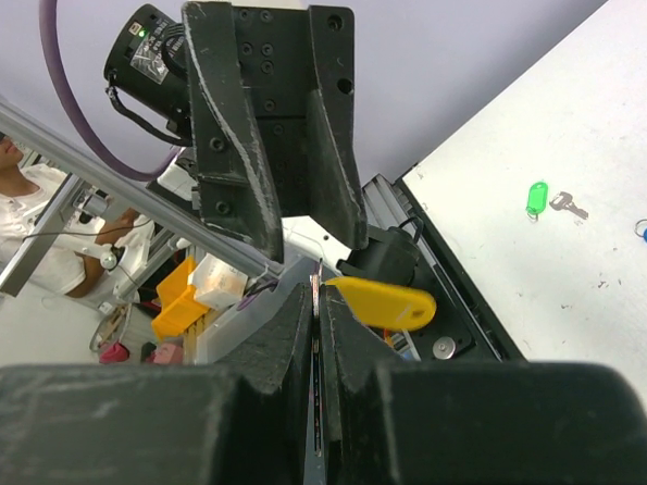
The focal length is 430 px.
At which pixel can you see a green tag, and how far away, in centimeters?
(536, 197), 54.5 centimeters

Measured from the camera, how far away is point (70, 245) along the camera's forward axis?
1262 mm

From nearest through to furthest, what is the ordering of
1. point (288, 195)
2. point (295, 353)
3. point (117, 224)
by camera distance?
point (295, 353) < point (288, 195) < point (117, 224)

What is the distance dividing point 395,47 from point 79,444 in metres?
0.711

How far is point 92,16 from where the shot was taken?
550mm

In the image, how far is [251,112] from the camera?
173mm

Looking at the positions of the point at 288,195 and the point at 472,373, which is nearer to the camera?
the point at 472,373

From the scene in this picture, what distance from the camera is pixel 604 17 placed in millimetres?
615

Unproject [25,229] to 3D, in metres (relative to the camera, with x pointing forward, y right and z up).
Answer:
(1.326, -0.932, 0.039)

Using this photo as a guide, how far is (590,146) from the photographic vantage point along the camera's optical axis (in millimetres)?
528

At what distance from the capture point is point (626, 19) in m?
0.586

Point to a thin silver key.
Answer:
[315, 296]

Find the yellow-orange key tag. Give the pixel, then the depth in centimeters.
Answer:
(383, 303), 48.5 centimeters

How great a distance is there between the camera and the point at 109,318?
2681mm

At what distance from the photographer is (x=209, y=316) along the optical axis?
0.962 metres

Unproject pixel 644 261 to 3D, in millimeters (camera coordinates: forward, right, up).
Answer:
(424, 322, -19)

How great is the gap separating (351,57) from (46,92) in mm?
577

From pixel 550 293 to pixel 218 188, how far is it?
16.34 inches

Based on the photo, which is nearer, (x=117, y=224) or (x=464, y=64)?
(x=464, y=64)

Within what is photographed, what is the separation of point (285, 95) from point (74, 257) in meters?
1.332
